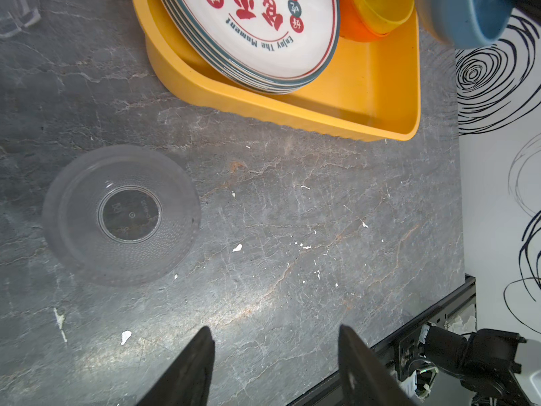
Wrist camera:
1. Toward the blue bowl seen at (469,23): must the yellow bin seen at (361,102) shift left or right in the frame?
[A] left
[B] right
B
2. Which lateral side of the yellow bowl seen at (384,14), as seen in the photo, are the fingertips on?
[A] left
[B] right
A
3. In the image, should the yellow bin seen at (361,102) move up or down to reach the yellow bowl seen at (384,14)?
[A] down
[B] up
B
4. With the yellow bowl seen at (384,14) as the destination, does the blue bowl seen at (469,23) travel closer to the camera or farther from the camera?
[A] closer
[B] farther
B
